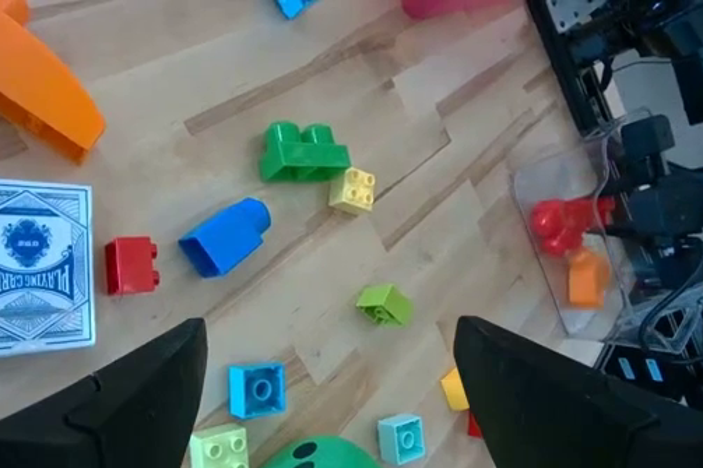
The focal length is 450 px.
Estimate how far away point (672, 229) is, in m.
0.430
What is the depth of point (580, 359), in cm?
57.5
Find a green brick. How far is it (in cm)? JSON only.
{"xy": [382, 302], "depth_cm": 35.9}
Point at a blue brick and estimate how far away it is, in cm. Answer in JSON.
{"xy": [255, 379], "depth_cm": 30.2}
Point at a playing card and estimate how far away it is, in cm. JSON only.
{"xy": [21, 221], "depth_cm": 23.7}
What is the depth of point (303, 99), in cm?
37.5
